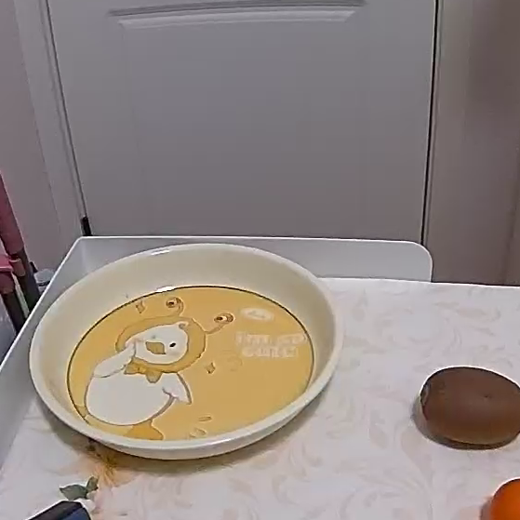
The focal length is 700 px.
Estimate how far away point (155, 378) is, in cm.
43.7
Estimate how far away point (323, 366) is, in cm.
41.6
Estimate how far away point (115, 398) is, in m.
0.422
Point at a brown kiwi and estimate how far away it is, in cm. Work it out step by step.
Location: (475, 407)
Endpoints: (464, 448), (484, 369)
Size in the image = sqrt((484 - 464)**2 + (448 - 369)**2) = 81 px
Real size ~ 4.7 cm
Distance from the camera = focal length * real size / size in the image = 700 * 4.7 / 81 = 40.6 cm
